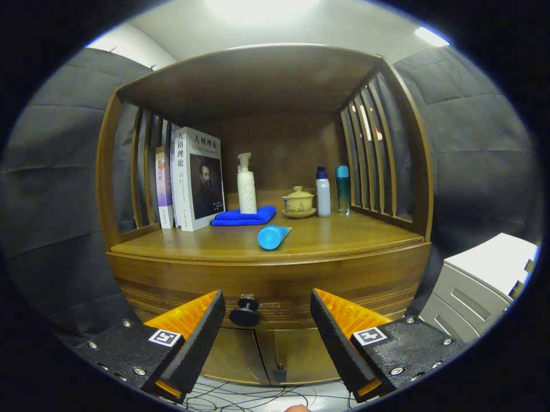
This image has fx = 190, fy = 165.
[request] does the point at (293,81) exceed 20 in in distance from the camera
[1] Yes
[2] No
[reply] 2
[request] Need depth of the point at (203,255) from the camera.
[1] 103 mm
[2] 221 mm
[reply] 2
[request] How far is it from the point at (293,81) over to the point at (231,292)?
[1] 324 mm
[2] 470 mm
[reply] 2
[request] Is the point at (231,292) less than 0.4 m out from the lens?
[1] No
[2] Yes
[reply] 2
